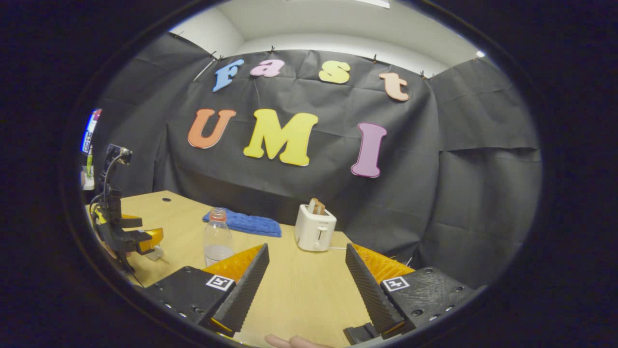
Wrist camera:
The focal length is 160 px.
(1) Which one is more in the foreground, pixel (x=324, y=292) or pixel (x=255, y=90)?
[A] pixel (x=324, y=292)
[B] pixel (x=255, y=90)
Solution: A
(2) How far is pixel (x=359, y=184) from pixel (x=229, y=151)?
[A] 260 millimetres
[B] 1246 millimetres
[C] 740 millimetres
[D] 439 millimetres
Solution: C
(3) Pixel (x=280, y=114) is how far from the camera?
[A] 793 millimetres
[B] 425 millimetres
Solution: A
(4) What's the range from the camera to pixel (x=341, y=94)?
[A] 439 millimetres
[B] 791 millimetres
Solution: B
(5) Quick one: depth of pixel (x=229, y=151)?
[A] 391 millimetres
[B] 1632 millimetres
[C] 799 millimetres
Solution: C
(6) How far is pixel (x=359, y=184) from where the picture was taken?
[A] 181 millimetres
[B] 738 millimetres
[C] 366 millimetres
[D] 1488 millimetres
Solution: B
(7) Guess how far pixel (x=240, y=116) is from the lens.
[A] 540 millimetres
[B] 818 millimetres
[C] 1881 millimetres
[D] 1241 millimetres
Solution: B
